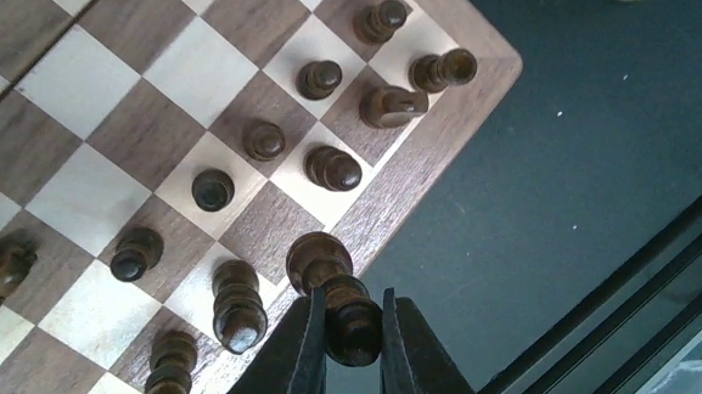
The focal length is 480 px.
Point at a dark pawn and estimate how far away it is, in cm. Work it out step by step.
Pixel: (332, 170)
Edges: (324, 188), (342, 151)
Size in pixels = √((342 - 324)² + (188 - 151)²) = 41 px
Real size ≈ 1.4 cm
Distance = focal length · real size / size in pixels = 480 · 1.4 / 41 = 16.4 cm
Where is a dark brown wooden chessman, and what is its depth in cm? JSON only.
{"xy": [346, 322], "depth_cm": 8.5}
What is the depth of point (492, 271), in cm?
24.1
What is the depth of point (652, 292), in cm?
26.6
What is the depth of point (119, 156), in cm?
17.2
